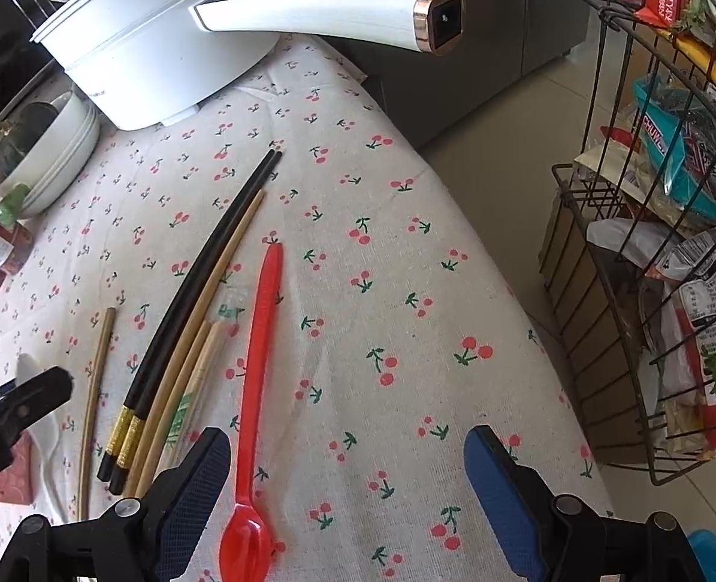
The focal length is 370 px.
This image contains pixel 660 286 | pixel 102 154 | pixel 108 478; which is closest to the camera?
pixel 108 478

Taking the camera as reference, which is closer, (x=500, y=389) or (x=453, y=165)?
(x=500, y=389)

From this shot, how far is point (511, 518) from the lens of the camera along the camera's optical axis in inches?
2.84

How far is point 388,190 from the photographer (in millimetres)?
212

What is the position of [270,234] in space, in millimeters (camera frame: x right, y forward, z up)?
(-52, 216, 34)

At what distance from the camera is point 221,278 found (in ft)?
0.683

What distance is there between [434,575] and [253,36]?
415 mm

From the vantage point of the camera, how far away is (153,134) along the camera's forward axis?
0.314 meters

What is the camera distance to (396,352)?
6.50 inches

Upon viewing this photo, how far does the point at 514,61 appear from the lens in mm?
595

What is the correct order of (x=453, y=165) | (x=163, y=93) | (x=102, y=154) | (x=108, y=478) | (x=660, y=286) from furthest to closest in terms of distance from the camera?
(x=453, y=165), (x=102, y=154), (x=163, y=93), (x=660, y=286), (x=108, y=478)

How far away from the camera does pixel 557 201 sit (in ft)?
1.113

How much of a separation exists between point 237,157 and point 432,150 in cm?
44.6

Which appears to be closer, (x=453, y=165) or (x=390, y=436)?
(x=390, y=436)

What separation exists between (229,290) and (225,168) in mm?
110

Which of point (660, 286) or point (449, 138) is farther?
point (449, 138)

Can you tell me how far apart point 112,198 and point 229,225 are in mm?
163

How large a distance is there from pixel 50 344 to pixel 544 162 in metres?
0.738

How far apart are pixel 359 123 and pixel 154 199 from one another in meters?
0.170

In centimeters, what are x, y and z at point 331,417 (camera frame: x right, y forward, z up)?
(-1.2, 15.8, -5.6)

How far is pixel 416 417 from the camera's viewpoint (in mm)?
149

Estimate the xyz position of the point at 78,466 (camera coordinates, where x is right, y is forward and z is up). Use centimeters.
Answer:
(-18.1, 16.7, -10.6)

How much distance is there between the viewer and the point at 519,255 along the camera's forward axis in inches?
19.74
